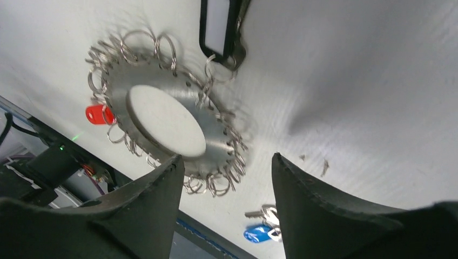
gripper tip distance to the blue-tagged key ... 158mm
